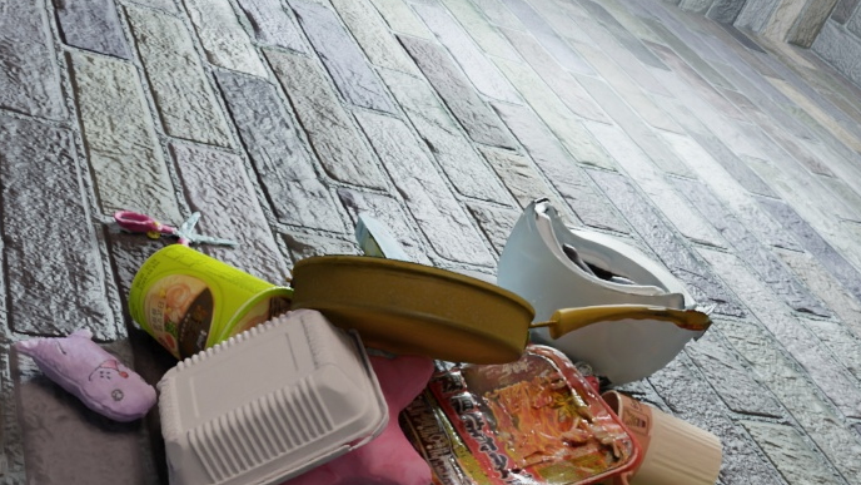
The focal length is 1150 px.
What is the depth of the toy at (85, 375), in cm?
90.3
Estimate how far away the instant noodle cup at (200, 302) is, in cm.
97.7
